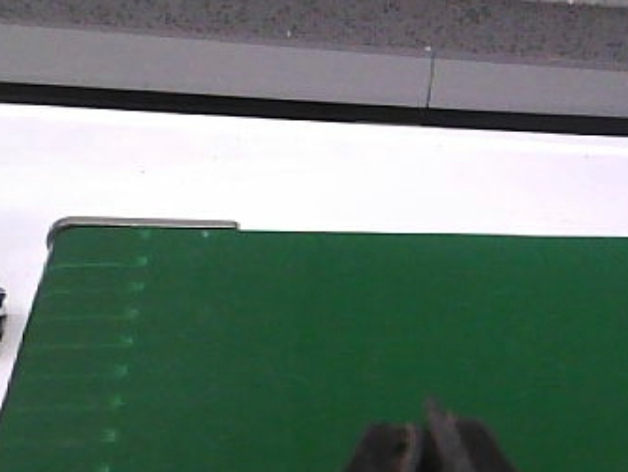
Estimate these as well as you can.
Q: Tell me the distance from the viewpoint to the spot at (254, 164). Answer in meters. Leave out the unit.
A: 0.563
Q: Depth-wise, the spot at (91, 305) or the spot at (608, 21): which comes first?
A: spot at (91, 305)
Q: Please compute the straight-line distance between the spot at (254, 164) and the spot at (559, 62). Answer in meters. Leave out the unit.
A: 0.200
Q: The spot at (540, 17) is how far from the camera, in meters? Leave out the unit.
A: 0.545
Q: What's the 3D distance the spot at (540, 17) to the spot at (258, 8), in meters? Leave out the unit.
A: 0.167
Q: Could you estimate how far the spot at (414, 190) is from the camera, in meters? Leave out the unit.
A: 0.551
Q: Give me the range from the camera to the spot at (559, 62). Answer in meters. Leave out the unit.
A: 0.571
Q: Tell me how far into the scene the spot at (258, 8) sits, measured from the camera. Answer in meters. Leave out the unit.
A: 0.552
